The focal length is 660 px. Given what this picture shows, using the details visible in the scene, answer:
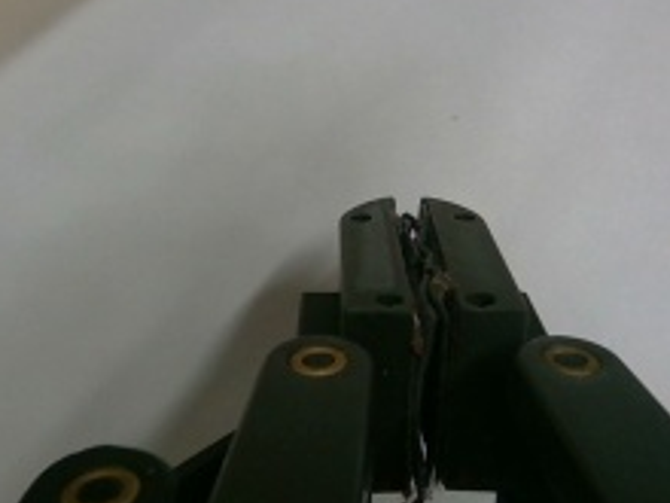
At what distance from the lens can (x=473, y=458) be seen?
0.08m

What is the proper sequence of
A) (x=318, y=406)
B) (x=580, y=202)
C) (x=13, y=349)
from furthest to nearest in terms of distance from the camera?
(x=580, y=202) → (x=13, y=349) → (x=318, y=406)

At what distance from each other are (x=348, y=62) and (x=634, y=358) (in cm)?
8.1

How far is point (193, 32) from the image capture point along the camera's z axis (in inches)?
5.47

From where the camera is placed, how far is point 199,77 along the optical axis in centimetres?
13.4

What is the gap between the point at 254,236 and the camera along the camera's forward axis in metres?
0.12

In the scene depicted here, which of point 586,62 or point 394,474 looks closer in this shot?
point 394,474

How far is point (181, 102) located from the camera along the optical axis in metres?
0.13

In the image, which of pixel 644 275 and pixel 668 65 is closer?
pixel 644 275

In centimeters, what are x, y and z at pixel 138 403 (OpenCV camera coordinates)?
(-3.2, 2.4, 10.7)

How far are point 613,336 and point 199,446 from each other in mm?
74

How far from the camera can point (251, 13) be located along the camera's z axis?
14.2cm

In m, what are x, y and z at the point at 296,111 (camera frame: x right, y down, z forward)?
(-0.008, -0.028, 0.133)

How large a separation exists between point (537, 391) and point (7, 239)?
0.09 metres

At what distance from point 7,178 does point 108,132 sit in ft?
0.07

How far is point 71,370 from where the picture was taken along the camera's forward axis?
0.11 meters

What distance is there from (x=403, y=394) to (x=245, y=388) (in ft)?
0.13

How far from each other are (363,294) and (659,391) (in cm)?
6.7

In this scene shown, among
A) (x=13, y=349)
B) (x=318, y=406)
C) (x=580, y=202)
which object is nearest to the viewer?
(x=318, y=406)

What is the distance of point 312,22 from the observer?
0.14 m

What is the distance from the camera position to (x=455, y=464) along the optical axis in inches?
3.04

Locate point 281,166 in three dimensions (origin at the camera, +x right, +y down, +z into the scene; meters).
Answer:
(-0.010, -0.016, 0.127)
